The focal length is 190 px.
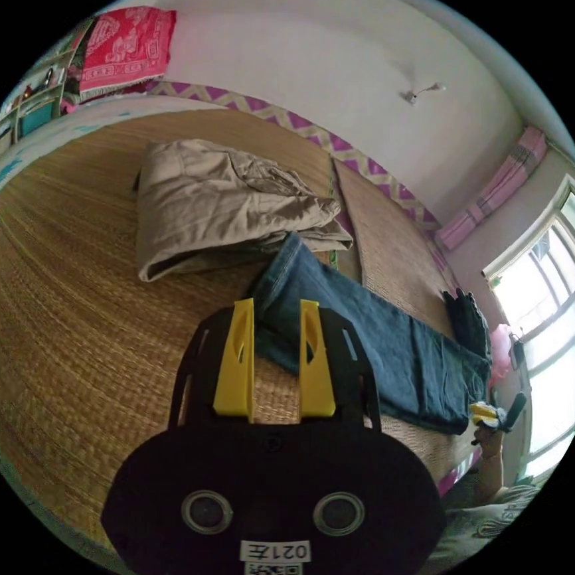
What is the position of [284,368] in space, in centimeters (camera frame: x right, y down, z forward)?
(-0.3, 9.6, 20.8)

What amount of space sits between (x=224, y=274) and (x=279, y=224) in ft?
0.337

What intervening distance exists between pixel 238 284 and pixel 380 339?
0.275 meters

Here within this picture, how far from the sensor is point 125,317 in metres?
0.153

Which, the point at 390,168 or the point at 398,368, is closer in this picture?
the point at 398,368

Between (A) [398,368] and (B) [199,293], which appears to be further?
(A) [398,368]

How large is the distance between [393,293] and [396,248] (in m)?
0.356

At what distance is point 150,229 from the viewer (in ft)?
0.554

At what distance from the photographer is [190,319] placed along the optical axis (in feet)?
0.618

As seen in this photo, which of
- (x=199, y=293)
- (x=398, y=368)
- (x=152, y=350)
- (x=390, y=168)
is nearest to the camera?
(x=152, y=350)

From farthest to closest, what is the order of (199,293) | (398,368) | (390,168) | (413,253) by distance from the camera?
(390,168)
(413,253)
(398,368)
(199,293)

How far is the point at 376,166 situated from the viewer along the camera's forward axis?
145.0cm

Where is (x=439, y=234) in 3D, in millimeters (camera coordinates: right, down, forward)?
(1644, -602, 1606)

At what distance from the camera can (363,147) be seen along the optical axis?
1347 millimetres

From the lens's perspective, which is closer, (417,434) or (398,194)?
(417,434)

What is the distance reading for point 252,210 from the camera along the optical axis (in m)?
0.234

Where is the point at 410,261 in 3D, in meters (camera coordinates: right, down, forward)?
(0.547, -0.120, 0.730)

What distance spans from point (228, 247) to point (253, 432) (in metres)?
0.230

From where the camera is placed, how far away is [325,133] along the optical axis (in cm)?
131.6

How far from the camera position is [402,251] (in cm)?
74.5

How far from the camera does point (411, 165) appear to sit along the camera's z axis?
4.455 feet

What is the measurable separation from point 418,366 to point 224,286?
0.434 m

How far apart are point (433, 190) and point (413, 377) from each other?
2080 mm
